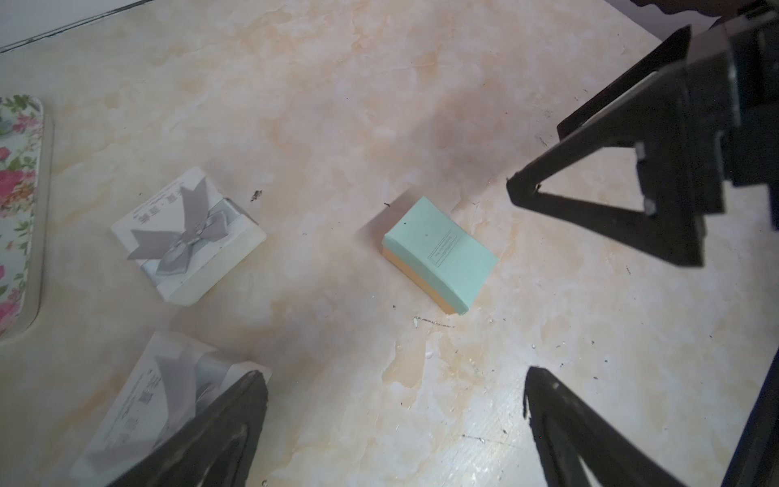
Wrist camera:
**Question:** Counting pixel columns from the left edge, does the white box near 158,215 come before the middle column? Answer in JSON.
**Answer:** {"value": "yes"}

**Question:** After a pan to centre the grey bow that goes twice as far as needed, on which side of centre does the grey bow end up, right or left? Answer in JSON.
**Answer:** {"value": "right"}

